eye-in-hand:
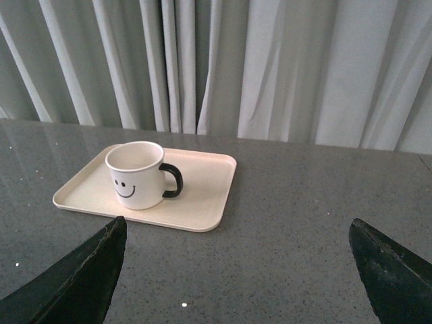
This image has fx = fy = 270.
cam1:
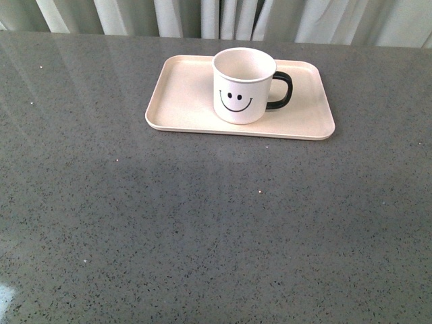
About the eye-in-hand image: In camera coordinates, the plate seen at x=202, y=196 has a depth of 48.2 centimetres.
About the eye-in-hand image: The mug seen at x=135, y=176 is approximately 9.3 centimetres in width.
